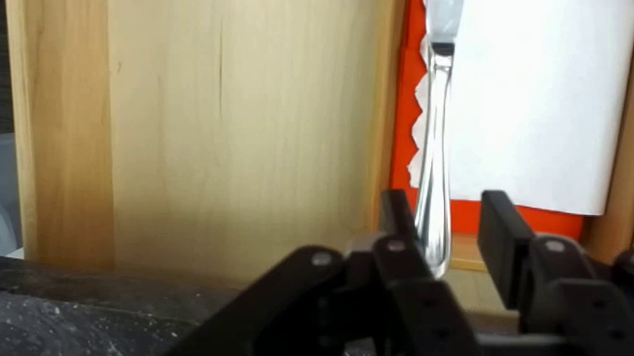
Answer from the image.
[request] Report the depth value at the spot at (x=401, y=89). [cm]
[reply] 33.3 centimeters.
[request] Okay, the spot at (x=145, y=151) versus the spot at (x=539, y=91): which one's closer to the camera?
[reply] The spot at (x=539, y=91).
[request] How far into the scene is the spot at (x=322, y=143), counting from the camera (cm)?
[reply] 37.1 centimeters.
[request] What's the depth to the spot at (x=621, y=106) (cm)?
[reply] 29.7 centimeters.
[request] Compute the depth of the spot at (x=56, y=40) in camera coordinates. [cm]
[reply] 33.6 centimeters.
